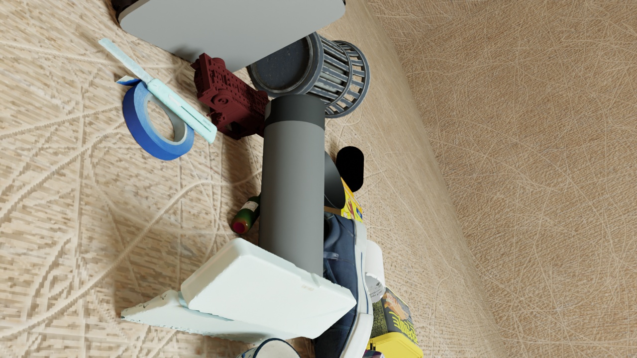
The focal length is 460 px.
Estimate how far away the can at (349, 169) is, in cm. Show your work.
Edge pixels: (352, 146), (352, 191)
Real span across the line of sight ≈ 10.0 cm
Apparent span = 191 − 146 = 45 px
Depth = focal length × real span ÷ apparent span = 460 × 10.0 ÷ 45 = 102.2 cm
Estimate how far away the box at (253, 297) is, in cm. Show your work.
Edge pixels: (122, 317), (355, 299)
Real span across the line of sight ≈ 21.7 cm
Apparent span = √((355 − 122)² + (317 − 299)²) = 234 px
Depth = focal length × real span ÷ apparent span = 460 × 21.7 ÷ 234 = 42.7 cm
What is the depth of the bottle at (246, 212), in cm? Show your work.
Edge pixels: (260, 195), (232, 230)
Real span across the line of sight ≈ 6.0 cm
Apparent span = √((260 − 232)² + (230 − 195)²) = 45 px
Depth = focal length × real span ÷ apparent span = 460 × 6.0 ÷ 45 = 61.3 cm
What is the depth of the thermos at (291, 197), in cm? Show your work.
Edge pixels: (294, 94), (291, 262)
Real span across the line of sight ≈ 21.9 cm
Apparent span = √((294 − 291)² + (262 − 94)²) = 168 px
Depth = focal length × real span ÷ apparent span = 460 × 21.9 ÷ 168 = 60.0 cm
